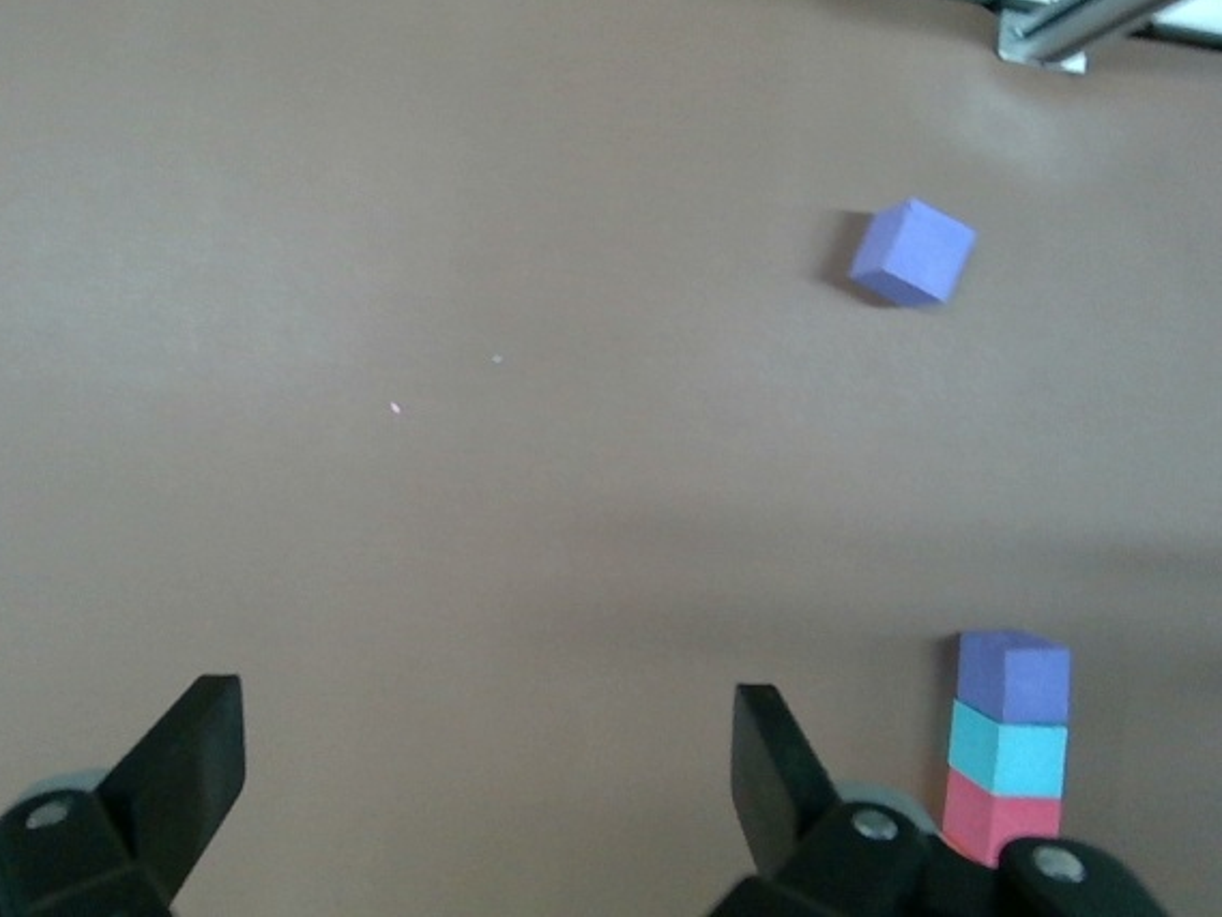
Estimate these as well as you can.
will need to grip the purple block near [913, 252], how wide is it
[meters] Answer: My estimate is 0.081 meters.
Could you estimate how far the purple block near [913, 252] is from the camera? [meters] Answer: About 0.648 meters.
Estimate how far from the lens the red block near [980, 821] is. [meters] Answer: Looks like 0.678 meters.
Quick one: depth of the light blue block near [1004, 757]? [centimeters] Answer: Its depth is about 66.5 centimeters.
